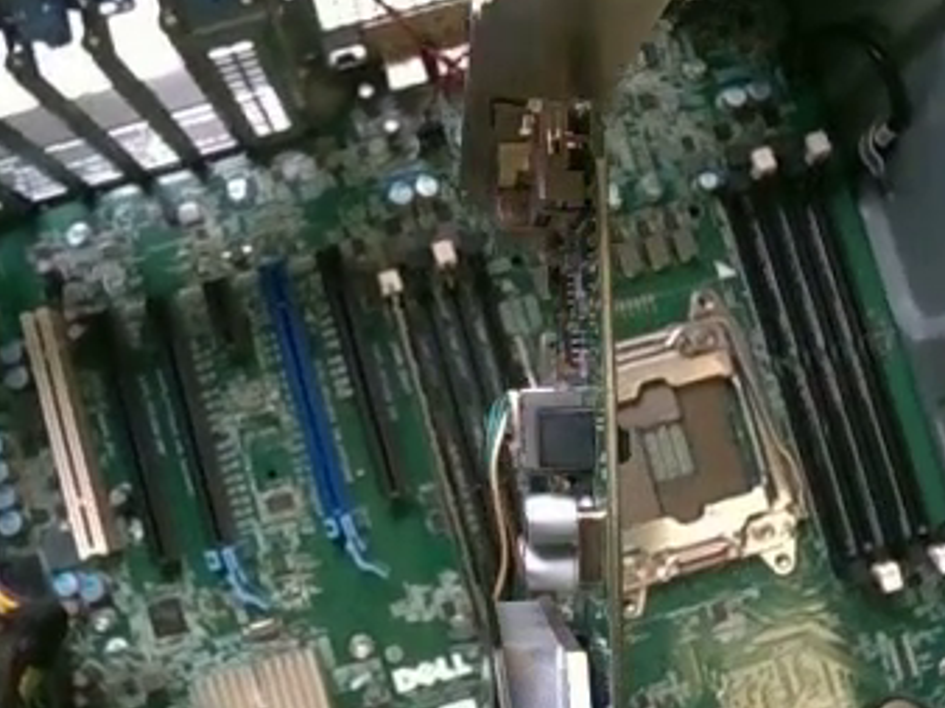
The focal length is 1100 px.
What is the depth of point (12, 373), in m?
0.38
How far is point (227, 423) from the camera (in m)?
0.39
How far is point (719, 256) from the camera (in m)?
0.39
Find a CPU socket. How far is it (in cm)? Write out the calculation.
Position in the image: (705, 479)
Endpoints: (696, 298), (714, 566)
Apparent size = √((714 − 696)² + (566 − 298)²) = 269 px
True size ≈ 9.3 cm
Depth = focal length × true size / apparent size = 1100 × 9.3 / 269 = 38.0 cm
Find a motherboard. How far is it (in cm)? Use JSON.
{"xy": [247, 367], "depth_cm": 38.6}
